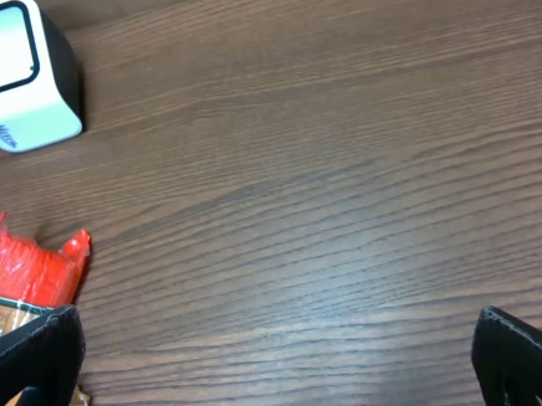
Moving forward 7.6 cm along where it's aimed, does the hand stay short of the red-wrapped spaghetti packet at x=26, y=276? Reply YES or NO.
YES
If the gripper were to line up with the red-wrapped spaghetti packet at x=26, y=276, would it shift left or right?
left
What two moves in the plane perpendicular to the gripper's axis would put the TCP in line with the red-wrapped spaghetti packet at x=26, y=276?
19.0 cm left; 12.1 cm down
